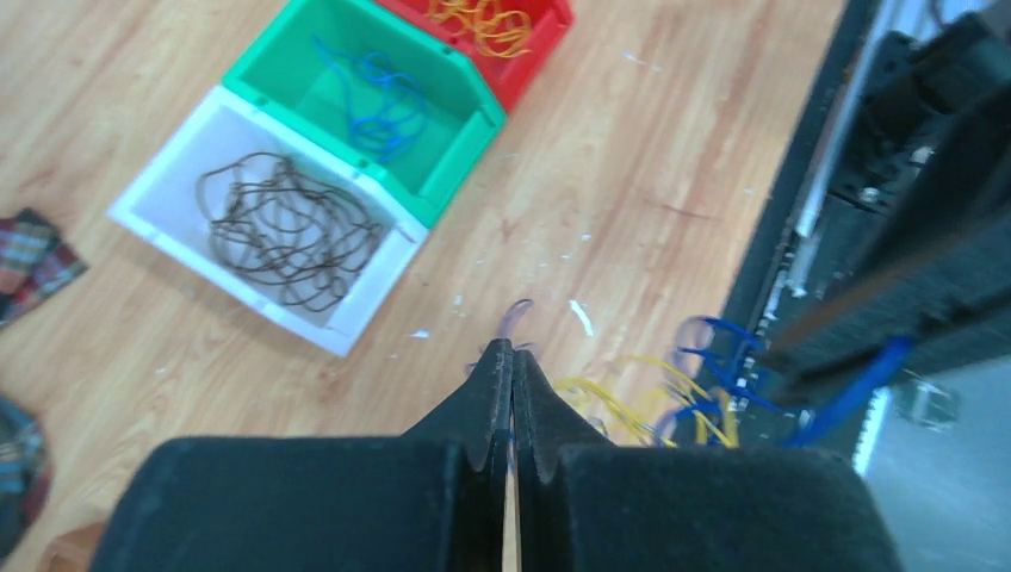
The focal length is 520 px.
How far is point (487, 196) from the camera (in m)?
0.46
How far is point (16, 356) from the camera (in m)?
0.40
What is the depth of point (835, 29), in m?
0.53
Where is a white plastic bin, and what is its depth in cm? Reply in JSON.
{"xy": [225, 131], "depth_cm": 38.7}
